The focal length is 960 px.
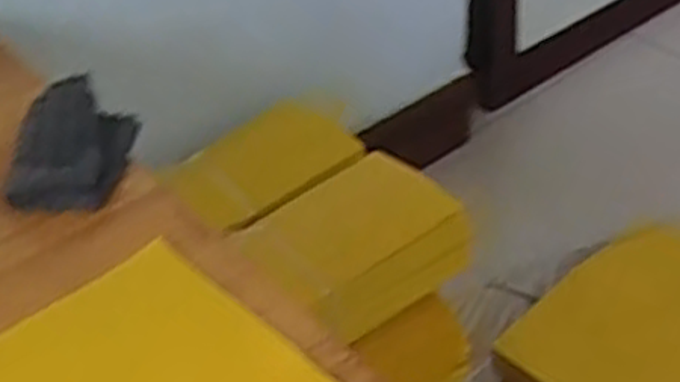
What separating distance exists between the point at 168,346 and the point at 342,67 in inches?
35.38

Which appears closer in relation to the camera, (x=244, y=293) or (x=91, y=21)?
(x=244, y=293)

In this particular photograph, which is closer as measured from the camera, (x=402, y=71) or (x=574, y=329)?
(x=574, y=329)

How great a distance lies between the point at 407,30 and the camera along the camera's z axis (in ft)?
4.289

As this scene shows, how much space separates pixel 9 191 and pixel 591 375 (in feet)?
2.066

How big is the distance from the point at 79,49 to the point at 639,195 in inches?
35.47

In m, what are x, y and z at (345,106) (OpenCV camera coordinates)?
(0.009, -0.121, 1.394)

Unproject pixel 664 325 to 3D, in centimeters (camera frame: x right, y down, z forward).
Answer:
(35.3, 14.6, 101.4)

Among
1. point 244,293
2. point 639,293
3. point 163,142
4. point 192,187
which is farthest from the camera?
point 163,142

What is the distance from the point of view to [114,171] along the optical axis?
2.162 ft

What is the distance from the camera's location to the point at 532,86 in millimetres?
1488

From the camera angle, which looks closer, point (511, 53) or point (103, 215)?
point (103, 215)

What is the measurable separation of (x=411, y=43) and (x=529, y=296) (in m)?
0.394

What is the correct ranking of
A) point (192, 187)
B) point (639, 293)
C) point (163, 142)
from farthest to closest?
point (163, 142)
point (639, 293)
point (192, 187)

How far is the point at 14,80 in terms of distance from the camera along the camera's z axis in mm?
748

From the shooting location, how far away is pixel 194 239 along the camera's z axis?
605 millimetres

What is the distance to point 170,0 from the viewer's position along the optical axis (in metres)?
1.359

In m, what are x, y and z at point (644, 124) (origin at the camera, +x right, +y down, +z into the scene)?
(0.498, -0.110, 1.541)

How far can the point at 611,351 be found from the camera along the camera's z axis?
1.004 meters

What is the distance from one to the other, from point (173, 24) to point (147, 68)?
8.7cm

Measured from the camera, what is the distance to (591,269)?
3.400ft

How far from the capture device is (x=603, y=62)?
1.518 metres
